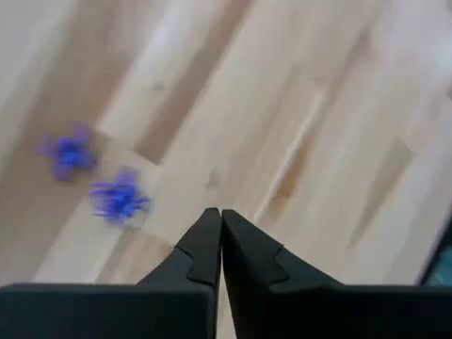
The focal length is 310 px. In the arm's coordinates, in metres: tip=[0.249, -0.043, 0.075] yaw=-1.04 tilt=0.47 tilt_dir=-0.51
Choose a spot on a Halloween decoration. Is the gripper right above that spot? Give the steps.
Halloween decoration: pixel (117, 199)
Spot straight below the gripper: (155, 187)
Offset right in the image ≈ -0.024 m
Offset up in the image ≈ -0.005 m
Image right, in the arm's axes = (cos(yaw), sin(yaw)) = (cos(-1.04), sin(-1.04)) = (0.506, -0.862)
Image up, in the arm's axes = (-sin(yaw), cos(yaw)) = (0.862, 0.506)
Move = offset right × image right + offset up × image up = -0.024 × (0.506, -0.862) + (-0.005) × (0.862, 0.506) = (-0.016, 0.018) m
New position = tip + move = (0.249, -0.043) + (-0.016, 0.018) = (0.233, -0.025) m
Distance to move = √((-0.016)² + 0.018²) = 0.024 m
Lined up (within 0.02 m)? 0.024 ≥ 0.02, so no
